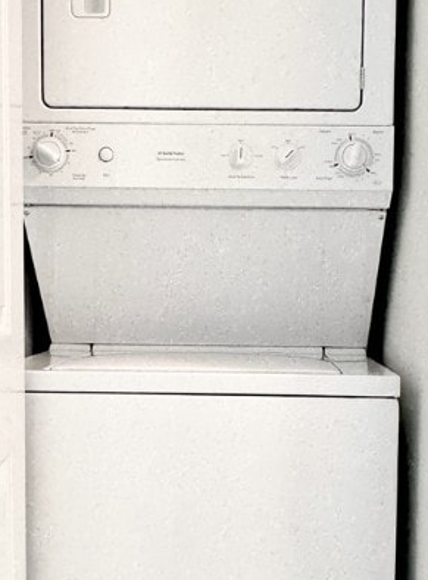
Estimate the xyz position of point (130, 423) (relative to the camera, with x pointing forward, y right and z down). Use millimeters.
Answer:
(1666, -155, 246)

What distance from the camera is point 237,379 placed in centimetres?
166

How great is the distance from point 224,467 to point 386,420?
308mm

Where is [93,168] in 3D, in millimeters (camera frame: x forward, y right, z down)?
(1787, -235, -235)

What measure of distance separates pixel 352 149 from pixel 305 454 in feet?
1.94

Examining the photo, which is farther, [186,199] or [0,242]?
[186,199]

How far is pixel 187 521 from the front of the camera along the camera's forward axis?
65.5 inches

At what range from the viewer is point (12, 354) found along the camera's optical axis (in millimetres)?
1511

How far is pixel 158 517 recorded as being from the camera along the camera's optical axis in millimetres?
1662

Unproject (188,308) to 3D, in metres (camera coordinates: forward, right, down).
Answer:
(1.95, -0.05, 0.04)

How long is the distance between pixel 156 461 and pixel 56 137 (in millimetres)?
653

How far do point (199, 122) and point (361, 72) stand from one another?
33cm

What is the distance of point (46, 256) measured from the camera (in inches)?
74.0

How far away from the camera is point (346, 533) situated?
1.66 meters

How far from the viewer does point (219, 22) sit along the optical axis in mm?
1797

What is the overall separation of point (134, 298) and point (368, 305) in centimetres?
50

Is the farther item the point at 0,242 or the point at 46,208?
the point at 46,208

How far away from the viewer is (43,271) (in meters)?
1.89

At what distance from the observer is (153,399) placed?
1.67 meters

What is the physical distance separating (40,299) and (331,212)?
0.69 meters

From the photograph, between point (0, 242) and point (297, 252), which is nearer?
point (0, 242)
